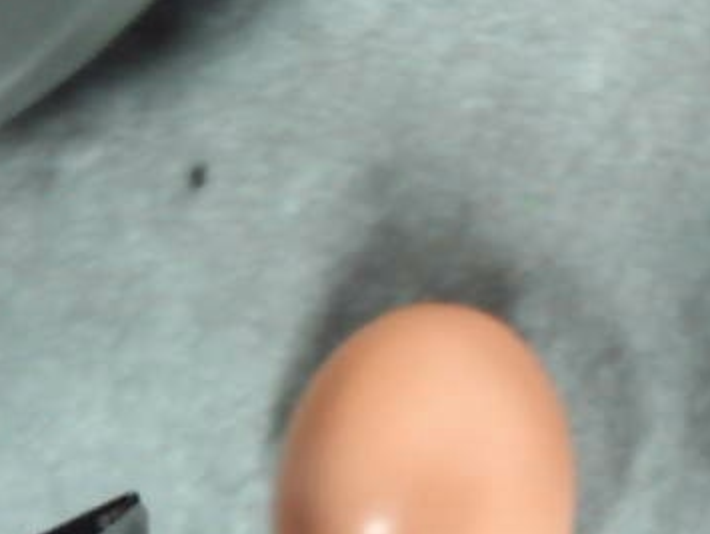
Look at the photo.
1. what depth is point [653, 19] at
14.5 cm or so.
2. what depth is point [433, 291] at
15.2 cm or so.
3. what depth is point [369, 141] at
15.6 cm or so.
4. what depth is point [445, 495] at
11.4 cm or so.
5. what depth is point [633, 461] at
14.2 cm or so.
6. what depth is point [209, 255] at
16.2 cm or so.
